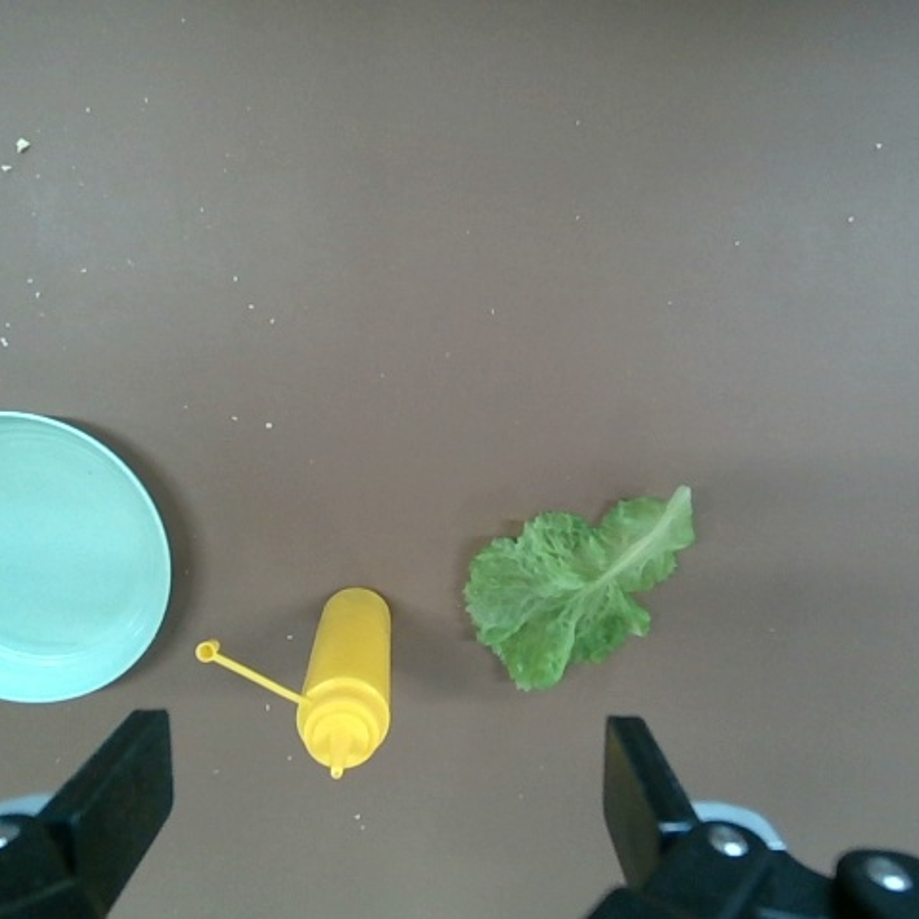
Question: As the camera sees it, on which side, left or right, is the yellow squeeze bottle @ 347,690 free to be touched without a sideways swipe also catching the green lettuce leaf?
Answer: left

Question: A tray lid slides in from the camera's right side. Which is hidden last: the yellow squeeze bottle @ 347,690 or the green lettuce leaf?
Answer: the yellow squeeze bottle

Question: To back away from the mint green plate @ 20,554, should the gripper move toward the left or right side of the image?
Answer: right

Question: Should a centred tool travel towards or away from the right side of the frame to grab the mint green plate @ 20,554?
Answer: away from

